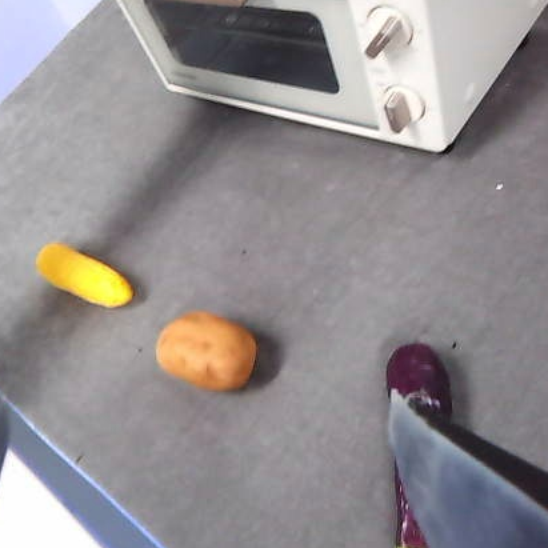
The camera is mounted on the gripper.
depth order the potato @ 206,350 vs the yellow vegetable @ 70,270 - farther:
yellow vegetable
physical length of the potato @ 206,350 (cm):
9
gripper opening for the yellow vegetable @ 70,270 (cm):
4
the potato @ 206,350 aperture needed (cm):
6
